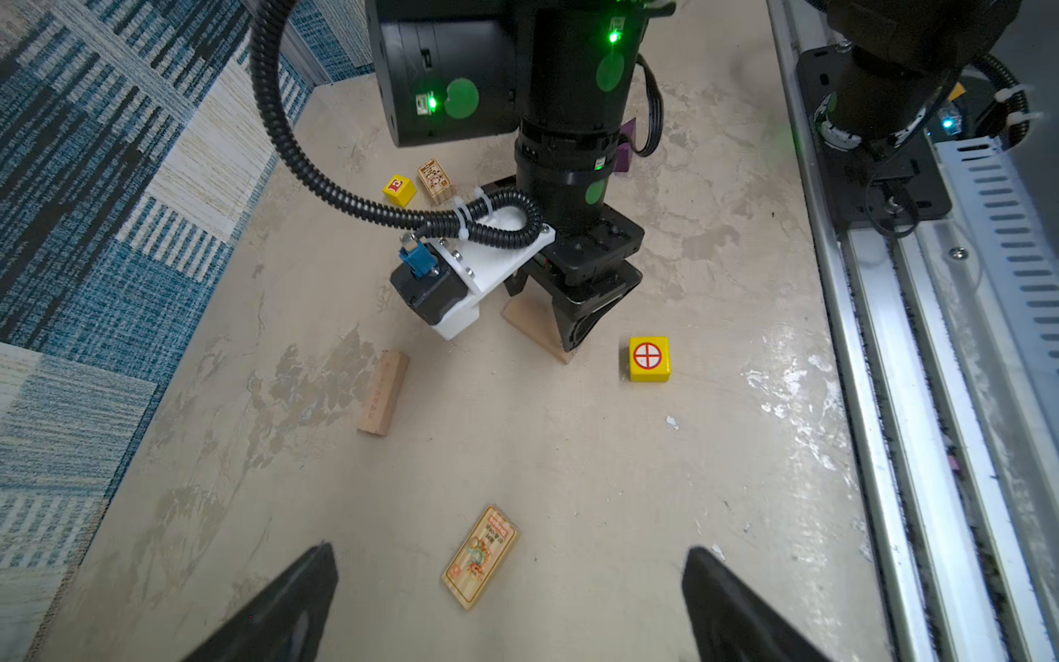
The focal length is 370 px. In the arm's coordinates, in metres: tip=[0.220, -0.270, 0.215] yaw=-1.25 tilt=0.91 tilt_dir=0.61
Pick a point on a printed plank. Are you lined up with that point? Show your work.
Printed plank: pixel (480, 556)
Going straight down, the gripper lands at: (601, 499)
Offset right in the image ≈ -0.089 m
Offset up in the image ≈ -0.035 m
Image right, in the arm's axes = (cos(yaw), sin(yaw)) = (cos(-1.25), sin(-1.25)) = (0.315, -0.949)
Image up, in the arm's axes = (-sin(yaw), cos(yaw)) = (0.949, 0.315)
Move = offset right × image right + offset up × image up = -0.089 × (0.315, -0.949) + (-0.035) × (0.949, 0.315) = (-0.061, 0.073) m
New position = tip + move = (0.220, -0.270) + (-0.061, 0.073) = (0.159, -0.197) m
Length of the move = √((-0.061)² + 0.073²) = 0.095 m
Lined up (within 0.02 m)? 0.095 ≥ 0.02, so no
